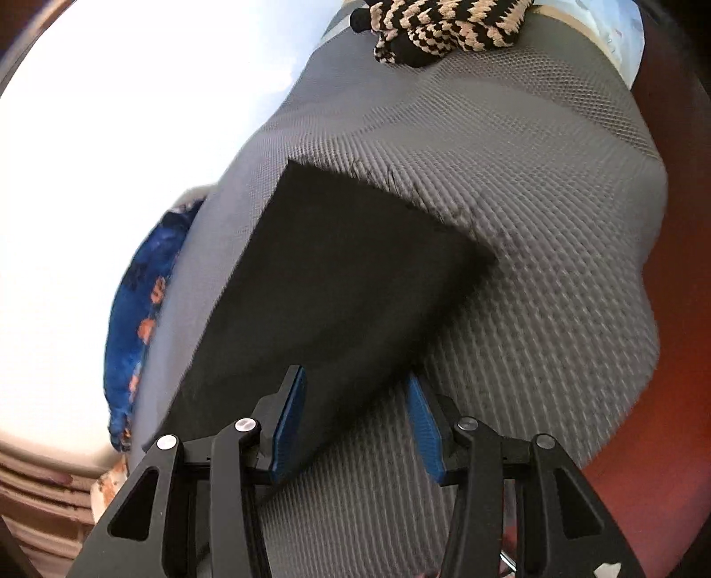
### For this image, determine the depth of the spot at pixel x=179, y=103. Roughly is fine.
35 cm

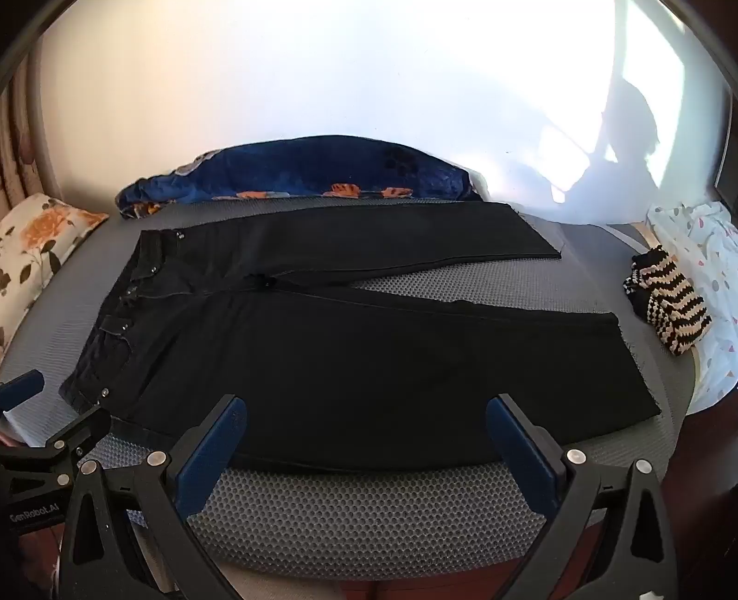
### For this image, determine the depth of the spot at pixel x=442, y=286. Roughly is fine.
37 cm

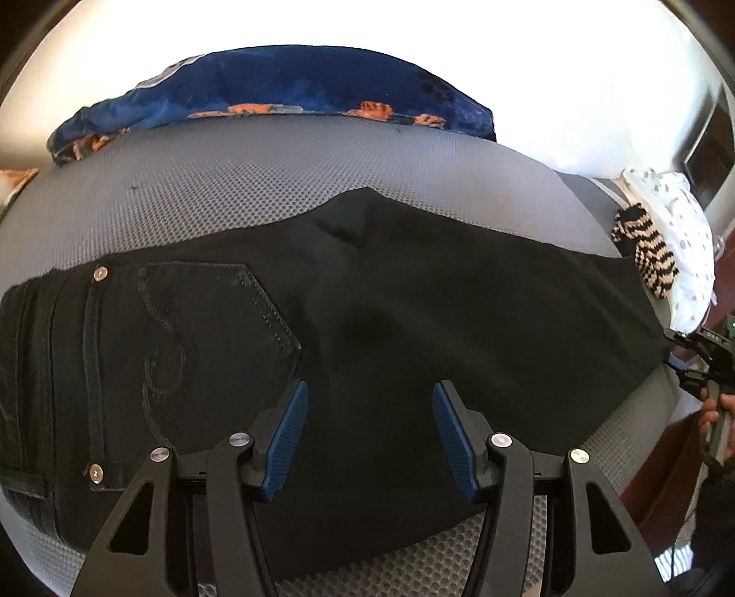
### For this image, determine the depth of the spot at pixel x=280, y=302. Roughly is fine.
16 cm

